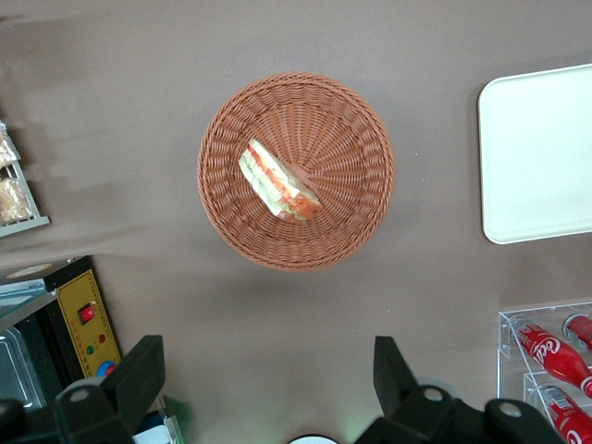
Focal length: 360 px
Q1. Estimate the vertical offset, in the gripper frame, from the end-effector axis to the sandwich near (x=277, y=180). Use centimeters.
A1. 6.0 centimeters up

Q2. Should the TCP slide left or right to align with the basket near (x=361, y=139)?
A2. right

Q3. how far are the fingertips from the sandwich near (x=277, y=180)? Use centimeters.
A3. 34.2 centimeters

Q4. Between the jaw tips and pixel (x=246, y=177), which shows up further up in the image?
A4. pixel (x=246, y=177)

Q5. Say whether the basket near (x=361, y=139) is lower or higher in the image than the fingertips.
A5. higher

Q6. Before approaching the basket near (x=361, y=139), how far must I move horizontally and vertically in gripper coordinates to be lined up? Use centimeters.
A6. 11.1 centimeters right; 12.0 centimeters up

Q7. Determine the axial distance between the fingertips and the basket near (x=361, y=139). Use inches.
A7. 16.3 inches

